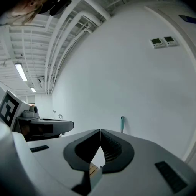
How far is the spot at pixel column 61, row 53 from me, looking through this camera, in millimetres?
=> 1330 mm
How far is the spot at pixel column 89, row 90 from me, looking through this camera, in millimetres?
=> 694 mm
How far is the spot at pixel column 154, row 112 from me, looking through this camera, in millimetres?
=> 268 mm
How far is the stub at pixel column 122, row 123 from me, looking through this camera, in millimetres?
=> 410 mm
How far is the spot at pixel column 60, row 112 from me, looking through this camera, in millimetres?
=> 2003 mm
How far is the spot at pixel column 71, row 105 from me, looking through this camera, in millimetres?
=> 1084 mm
